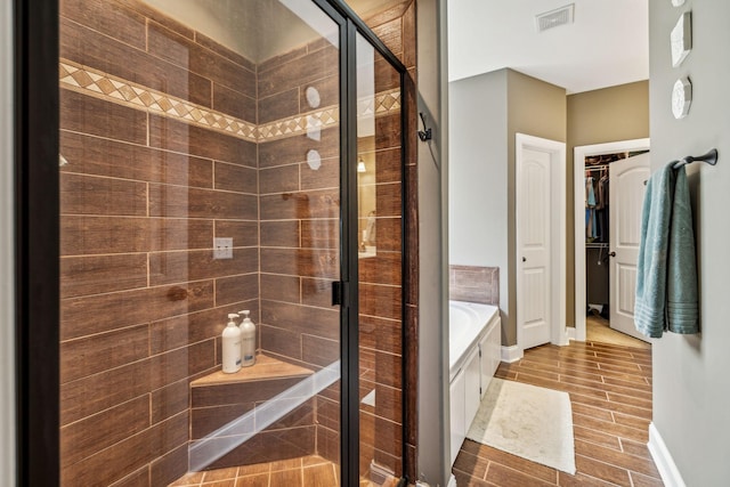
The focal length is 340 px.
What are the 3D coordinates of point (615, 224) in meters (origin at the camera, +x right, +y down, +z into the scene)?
(3.10, -0.24, 4.17)

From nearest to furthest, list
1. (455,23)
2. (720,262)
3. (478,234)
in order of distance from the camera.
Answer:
(720,262)
(455,23)
(478,234)

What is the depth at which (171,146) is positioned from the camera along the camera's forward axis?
1496 millimetres

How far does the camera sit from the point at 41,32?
519 millimetres

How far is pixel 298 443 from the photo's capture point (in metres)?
1.54

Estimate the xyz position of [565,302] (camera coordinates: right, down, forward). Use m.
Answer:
(2.24, 0.66, 3.77)

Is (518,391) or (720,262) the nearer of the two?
(720,262)

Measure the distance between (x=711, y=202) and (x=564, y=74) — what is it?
9.21 ft

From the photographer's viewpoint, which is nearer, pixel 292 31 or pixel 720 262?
pixel 720 262

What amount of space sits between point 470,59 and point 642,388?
124 inches

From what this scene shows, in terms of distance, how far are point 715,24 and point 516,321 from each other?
2734 millimetres

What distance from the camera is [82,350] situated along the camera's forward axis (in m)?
1.15

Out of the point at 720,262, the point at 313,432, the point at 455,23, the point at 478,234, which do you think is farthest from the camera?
the point at 478,234

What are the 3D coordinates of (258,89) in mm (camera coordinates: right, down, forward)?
(-524, -756, 1655)

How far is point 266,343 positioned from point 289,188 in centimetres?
76

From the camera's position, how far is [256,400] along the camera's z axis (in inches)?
62.7

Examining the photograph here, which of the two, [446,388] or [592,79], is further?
[592,79]

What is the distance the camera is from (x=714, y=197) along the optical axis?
122 cm

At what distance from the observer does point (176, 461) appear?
4.79 ft

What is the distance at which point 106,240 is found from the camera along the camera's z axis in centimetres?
126

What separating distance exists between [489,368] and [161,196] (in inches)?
103

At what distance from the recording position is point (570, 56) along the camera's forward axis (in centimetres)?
310

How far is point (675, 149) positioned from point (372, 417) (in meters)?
1.88
